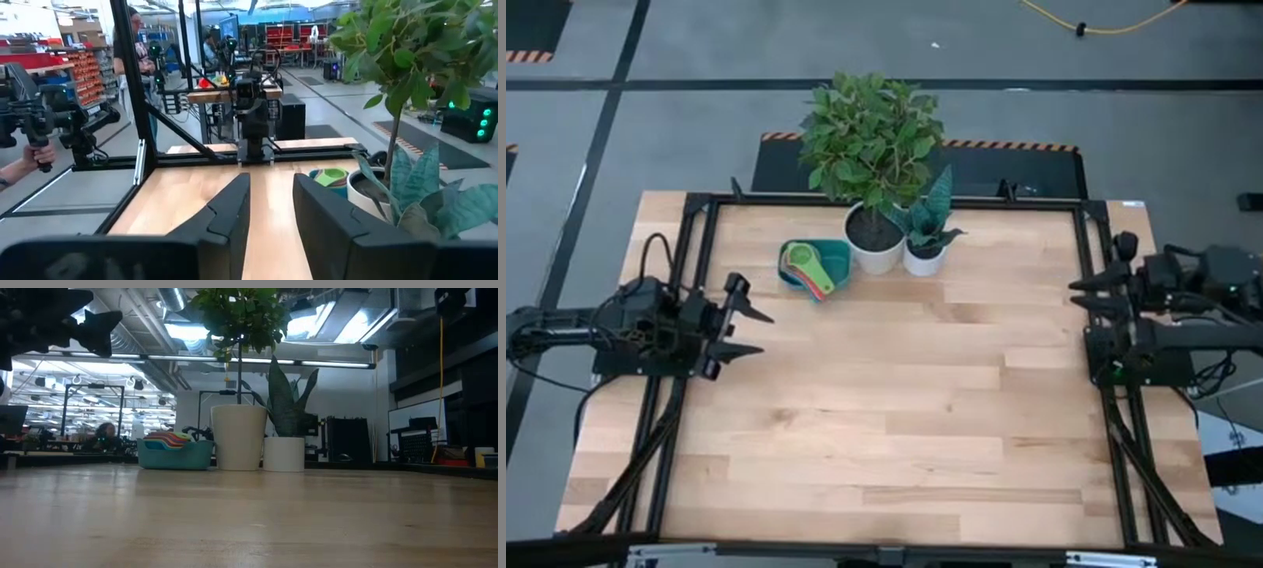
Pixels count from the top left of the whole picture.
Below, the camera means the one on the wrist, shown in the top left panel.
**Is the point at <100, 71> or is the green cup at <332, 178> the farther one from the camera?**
The point at <100, 71>.

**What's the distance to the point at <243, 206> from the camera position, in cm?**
7.4 centimetres.

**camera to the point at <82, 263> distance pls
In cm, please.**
3.4 centimetres.

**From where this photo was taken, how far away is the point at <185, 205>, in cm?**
65.2 centimetres.

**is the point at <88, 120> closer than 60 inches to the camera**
Yes.

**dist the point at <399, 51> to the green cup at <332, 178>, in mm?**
331 millimetres.

